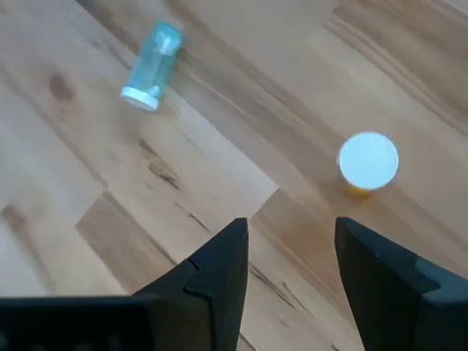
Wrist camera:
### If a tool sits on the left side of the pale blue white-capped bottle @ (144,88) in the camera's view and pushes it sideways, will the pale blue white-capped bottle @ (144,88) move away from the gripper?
no

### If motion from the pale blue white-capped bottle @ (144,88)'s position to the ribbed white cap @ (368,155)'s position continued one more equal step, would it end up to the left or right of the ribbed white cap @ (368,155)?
right

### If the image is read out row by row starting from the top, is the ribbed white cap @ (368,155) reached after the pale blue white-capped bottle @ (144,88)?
yes

